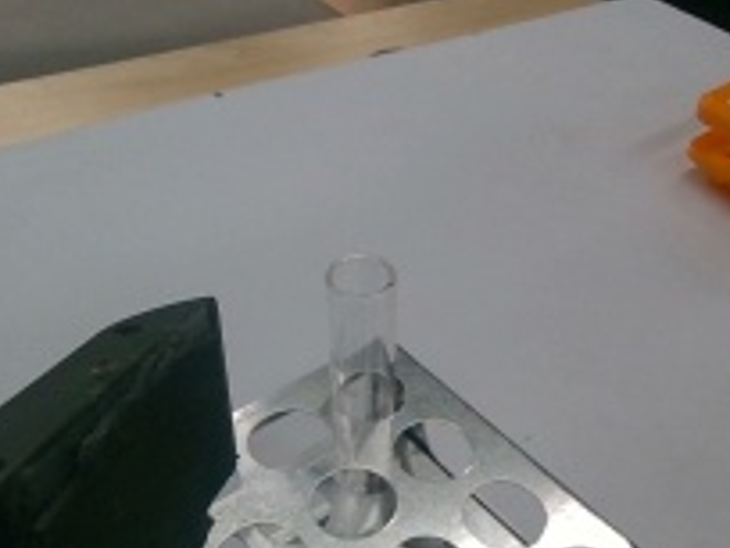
The spot at (602, 506) appears at a camera distance of 25.2 cm.
The spot at (127, 127) lies at roughly 43.3 cm from the camera.
The spot at (23, 12) appears at a camera distance of 210.8 cm.
The 3D distance between the spot at (602, 506) and the spot at (449, 524) comes to 11.1 cm.
Seen from the camera, the spot at (62, 195) lies at a depth of 38.4 cm.
